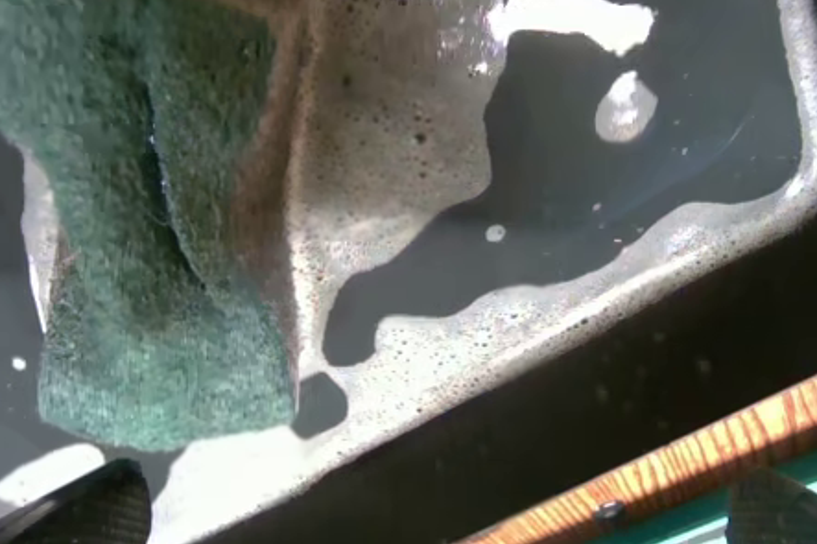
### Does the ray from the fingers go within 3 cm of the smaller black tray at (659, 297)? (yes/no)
no

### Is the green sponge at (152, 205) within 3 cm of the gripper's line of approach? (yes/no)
no

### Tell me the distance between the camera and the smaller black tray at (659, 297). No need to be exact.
15 cm

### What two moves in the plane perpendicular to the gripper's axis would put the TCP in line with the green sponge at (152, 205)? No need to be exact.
left 4 cm; up 4 cm

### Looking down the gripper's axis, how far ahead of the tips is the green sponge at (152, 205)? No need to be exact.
2 cm

